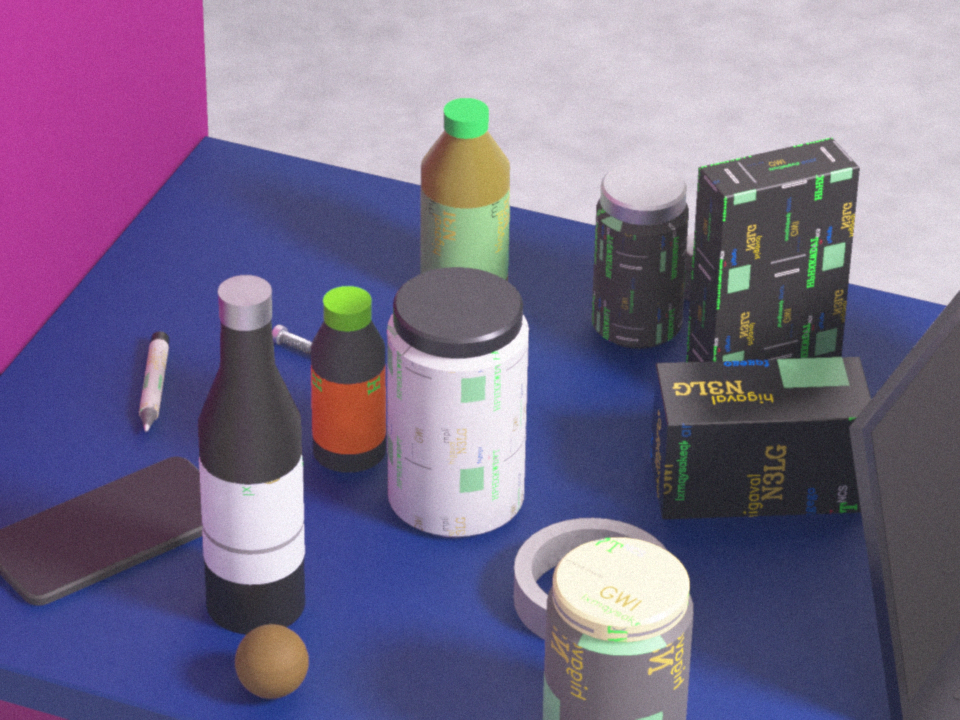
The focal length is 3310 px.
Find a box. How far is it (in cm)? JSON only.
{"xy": [756, 437], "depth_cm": 203.8}
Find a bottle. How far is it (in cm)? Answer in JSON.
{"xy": [348, 384], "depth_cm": 206.5}
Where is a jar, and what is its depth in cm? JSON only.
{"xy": [456, 401], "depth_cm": 198.6}
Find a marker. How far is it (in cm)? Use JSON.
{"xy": [154, 378], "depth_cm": 216.3}
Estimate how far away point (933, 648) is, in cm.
193.0
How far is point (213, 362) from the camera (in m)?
2.20
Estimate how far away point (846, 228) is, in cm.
211.1
